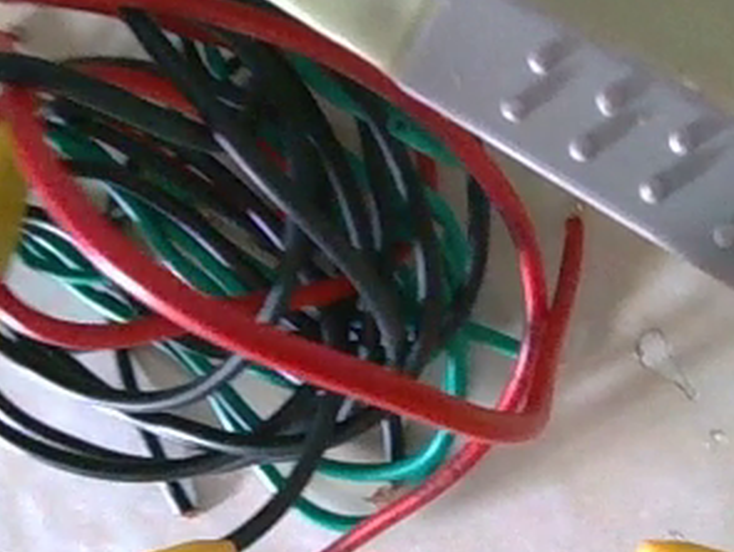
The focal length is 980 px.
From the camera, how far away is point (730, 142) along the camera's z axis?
7.1 cm

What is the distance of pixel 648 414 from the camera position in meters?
0.155

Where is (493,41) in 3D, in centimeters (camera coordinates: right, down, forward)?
(1.0, -1.9, 7.8)

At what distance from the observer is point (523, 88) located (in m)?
0.077

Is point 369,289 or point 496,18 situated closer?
point 496,18

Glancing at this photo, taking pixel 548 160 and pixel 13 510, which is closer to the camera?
pixel 548 160

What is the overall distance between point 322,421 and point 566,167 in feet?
0.287

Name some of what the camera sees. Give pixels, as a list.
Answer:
- cables (232, 287)

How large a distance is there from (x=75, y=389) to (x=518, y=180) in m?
0.084

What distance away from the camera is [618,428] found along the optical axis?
157 millimetres

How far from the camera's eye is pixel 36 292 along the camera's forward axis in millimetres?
201

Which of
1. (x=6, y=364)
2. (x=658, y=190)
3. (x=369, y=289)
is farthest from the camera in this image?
(x=6, y=364)

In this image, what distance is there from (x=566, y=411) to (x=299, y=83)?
6.8cm

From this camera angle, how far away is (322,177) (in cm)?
14.6

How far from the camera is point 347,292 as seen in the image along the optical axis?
0.154 meters

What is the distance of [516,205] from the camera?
0.143 m

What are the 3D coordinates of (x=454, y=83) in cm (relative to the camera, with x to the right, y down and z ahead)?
(0.7, -1.6, 7.9)

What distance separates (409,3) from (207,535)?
13.3 centimetres
